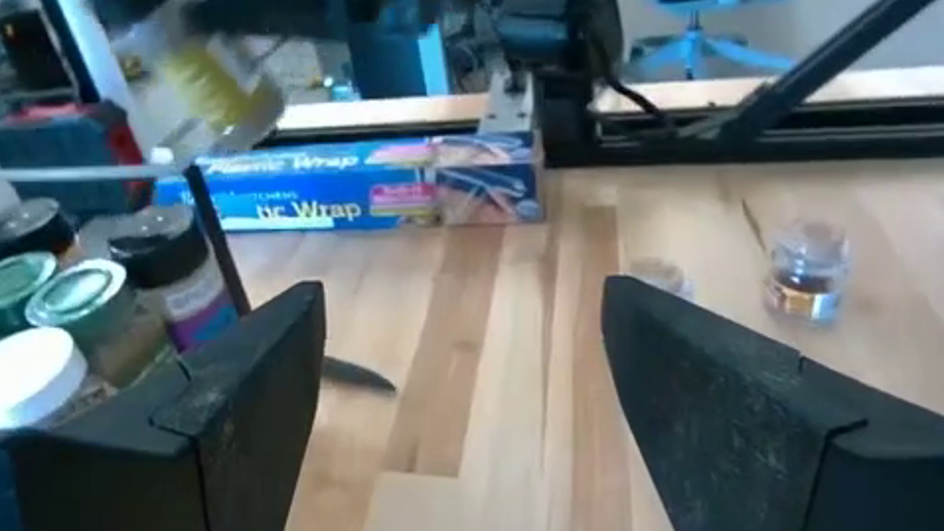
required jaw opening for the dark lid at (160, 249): 38mm.
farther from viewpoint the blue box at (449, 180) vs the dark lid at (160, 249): The blue box.
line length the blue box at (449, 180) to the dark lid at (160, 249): 271mm.
